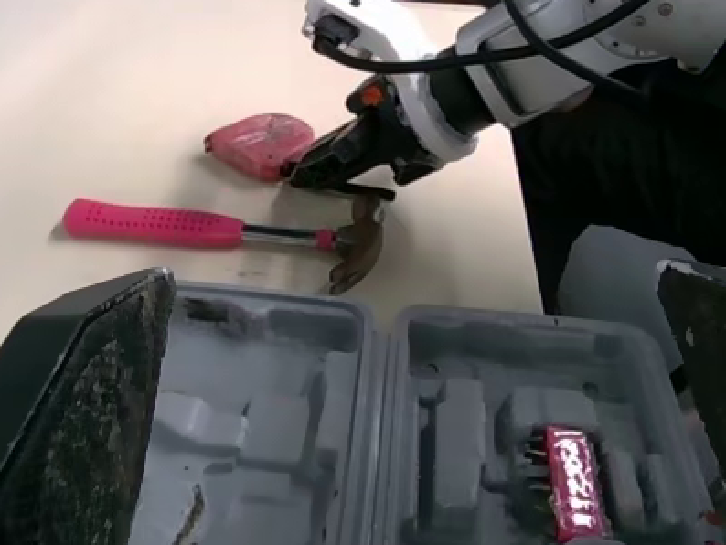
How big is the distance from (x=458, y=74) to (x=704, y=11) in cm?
11.3

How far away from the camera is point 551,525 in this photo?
0.26 meters

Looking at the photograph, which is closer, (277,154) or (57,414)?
(57,414)

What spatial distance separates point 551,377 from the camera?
0.32 metres

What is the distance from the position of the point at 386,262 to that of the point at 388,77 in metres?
0.10

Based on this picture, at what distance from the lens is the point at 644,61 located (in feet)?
1.07

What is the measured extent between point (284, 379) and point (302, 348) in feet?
0.06

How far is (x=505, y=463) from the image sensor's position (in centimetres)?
28.6

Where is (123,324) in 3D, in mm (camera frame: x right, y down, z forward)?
(-27, 6, 82)

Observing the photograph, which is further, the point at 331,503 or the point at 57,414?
the point at 331,503

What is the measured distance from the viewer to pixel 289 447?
292mm

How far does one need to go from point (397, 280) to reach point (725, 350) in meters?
0.29

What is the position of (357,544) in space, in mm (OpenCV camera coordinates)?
(-2, 92, 253)

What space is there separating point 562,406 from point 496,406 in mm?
26

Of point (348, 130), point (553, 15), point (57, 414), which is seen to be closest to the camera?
point (57, 414)

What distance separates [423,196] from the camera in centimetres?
43.9

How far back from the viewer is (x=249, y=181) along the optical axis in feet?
1.47

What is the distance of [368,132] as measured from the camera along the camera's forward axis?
391 millimetres

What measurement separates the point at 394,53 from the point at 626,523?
23.0cm

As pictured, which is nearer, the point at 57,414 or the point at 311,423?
the point at 57,414

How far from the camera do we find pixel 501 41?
0.34 meters

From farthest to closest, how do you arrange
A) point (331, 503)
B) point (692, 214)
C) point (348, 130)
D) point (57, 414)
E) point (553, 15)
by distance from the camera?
1. point (692, 214)
2. point (348, 130)
3. point (553, 15)
4. point (331, 503)
5. point (57, 414)

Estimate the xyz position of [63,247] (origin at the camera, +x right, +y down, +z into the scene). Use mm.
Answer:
(-166, -14, 395)
